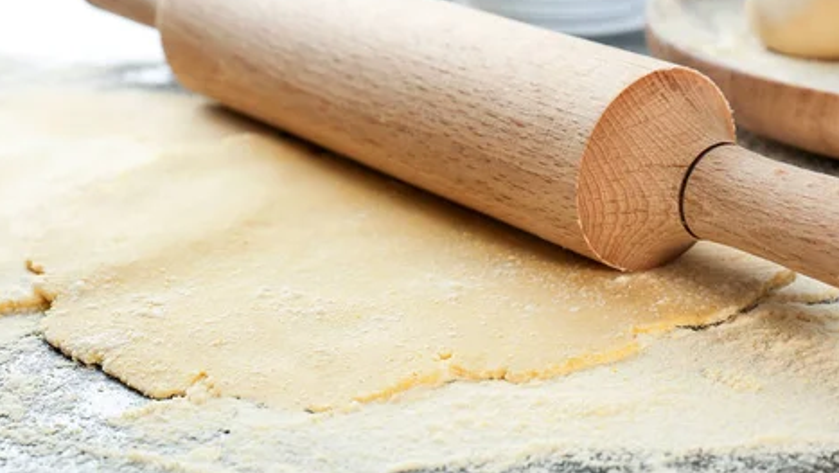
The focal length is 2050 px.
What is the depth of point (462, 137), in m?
0.699
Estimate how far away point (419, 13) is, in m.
0.745
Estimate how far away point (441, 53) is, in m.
0.720
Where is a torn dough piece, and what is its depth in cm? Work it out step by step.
Pixel: (342, 285)
Opposite edges: (35, 258), (778, 285)
Apparent size = √((778 − 35)² + (285 − 258)²) = 743 px
Real size ≈ 24.3 cm
Depth = focal length × real size / apparent size = 2050 × 24.3 / 743 = 67.0 cm
